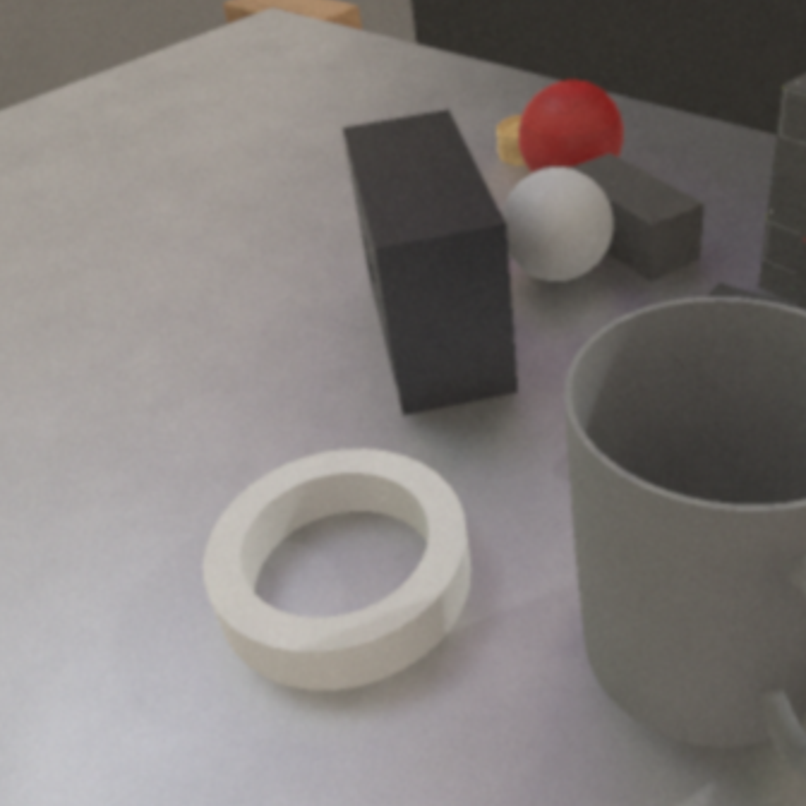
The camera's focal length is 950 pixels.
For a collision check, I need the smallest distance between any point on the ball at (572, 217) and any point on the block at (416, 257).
1.8 cm
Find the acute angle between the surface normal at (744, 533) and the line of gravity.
89°
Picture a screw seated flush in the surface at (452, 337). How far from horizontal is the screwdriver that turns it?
0°
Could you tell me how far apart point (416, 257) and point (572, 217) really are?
12.5 cm
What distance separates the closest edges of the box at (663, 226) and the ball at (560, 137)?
0.7 cm
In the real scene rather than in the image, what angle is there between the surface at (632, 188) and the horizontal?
0°
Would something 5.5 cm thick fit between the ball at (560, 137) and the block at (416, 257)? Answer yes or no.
yes
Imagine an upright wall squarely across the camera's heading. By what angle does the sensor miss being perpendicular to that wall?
50°
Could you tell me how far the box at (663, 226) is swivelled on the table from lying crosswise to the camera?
62°
